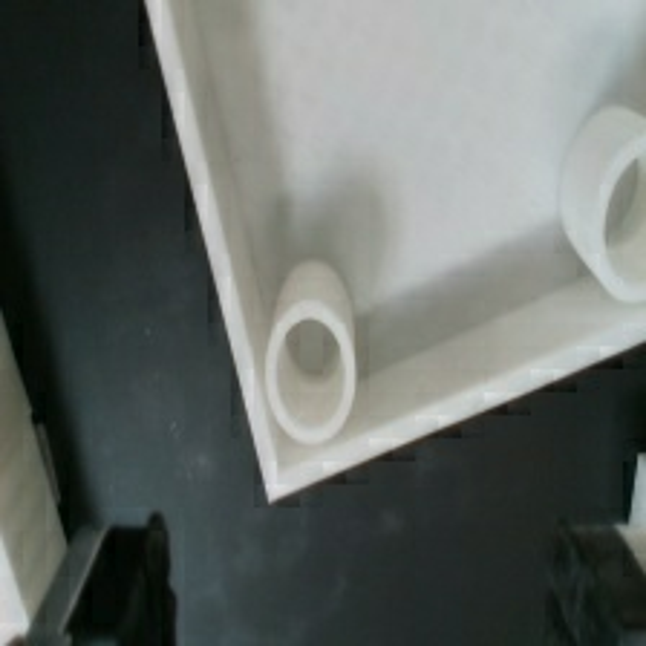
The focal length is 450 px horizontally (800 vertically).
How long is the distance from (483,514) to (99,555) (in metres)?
0.174

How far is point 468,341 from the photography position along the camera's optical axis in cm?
17.7

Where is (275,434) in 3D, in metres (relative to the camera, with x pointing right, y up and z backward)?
(-0.019, -0.024, -0.169)

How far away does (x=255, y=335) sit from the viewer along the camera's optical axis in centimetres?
16.5

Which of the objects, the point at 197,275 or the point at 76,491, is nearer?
the point at 197,275

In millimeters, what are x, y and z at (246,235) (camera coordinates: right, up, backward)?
(-31, 18, -175)

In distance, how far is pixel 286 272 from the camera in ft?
0.586

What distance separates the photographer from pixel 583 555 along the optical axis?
0.075m

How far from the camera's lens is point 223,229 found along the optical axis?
15.1 cm

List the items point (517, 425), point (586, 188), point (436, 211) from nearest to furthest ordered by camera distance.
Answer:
1. point (586, 188)
2. point (436, 211)
3. point (517, 425)

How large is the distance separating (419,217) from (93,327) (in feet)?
0.450

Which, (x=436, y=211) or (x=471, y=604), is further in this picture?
(x=471, y=604)

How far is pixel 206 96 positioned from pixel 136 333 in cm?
7.1

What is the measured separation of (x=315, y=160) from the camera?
17.0 cm

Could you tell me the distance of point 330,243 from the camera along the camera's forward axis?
6.93 inches

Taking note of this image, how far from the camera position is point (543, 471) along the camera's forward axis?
203 mm

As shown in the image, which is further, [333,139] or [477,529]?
[477,529]

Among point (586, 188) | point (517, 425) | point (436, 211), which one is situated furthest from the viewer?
point (517, 425)

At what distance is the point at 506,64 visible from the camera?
0.526 feet

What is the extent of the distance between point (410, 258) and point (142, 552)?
4.85 inches

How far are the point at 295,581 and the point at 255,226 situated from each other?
0.336 ft

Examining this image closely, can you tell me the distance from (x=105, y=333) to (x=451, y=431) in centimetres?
15.0

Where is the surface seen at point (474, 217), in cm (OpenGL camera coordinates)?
(5.5, 2.1, -17.2)
